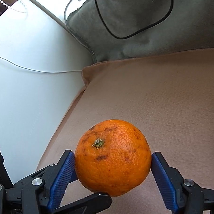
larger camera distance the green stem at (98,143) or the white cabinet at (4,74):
The white cabinet
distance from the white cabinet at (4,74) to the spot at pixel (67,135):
253 mm
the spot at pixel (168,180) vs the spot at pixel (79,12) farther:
The spot at pixel (79,12)
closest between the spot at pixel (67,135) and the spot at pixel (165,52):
The spot at pixel (165,52)
